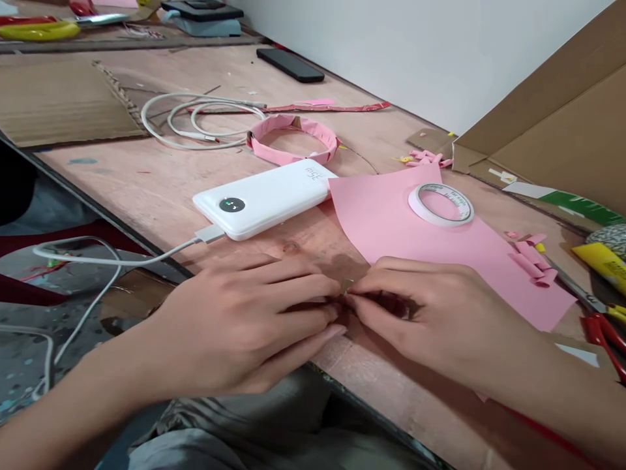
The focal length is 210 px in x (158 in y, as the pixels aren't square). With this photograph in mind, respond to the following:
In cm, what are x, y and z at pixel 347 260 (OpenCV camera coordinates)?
(3.5, 3.4, 21.1)

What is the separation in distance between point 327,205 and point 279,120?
189 millimetres

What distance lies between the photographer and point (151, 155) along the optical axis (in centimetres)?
23.6

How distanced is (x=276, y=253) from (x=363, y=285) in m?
0.09

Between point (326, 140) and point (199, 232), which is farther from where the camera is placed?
point (326, 140)

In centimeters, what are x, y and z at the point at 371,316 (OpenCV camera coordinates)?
(4.3, 7.9, 14.9)

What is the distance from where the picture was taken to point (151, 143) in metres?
0.25

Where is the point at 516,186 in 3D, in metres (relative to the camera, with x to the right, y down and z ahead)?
(0.331, -0.105, 0.321)

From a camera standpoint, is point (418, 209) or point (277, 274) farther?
point (418, 209)

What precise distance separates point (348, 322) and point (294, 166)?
212 millimetres

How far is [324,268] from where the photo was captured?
0.20m

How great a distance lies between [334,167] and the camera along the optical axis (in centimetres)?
28.8

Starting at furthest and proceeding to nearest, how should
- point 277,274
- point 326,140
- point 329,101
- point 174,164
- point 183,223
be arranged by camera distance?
point 329,101 → point 326,140 → point 174,164 → point 183,223 → point 277,274

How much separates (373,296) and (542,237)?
311 millimetres

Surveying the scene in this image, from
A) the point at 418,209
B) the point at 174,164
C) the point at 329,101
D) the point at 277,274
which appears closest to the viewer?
the point at 277,274

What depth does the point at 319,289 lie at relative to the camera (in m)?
0.13

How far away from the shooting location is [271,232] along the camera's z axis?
213 mm

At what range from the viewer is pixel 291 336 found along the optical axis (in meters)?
0.12

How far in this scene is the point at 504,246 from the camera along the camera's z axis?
27.4cm

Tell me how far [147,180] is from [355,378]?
0.30 m

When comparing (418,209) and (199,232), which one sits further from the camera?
(418,209)

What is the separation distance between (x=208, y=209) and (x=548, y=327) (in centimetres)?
38.2

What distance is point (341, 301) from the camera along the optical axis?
0.600 ft
